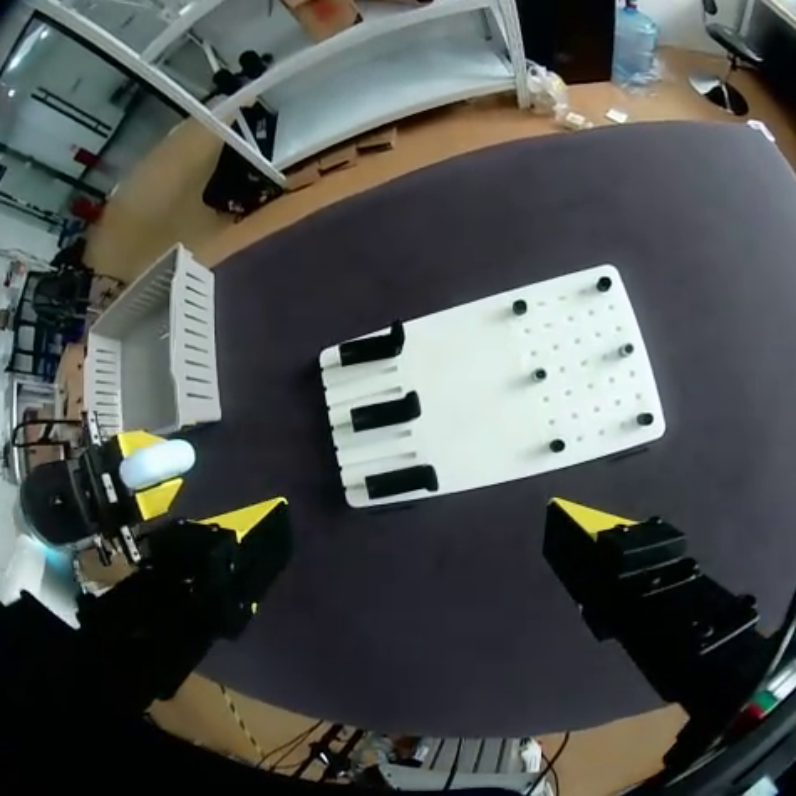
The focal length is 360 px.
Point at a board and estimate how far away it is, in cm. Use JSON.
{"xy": [584, 369], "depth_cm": 27.9}
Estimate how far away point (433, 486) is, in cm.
26.5
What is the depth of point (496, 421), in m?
0.29
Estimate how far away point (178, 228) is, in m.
1.65
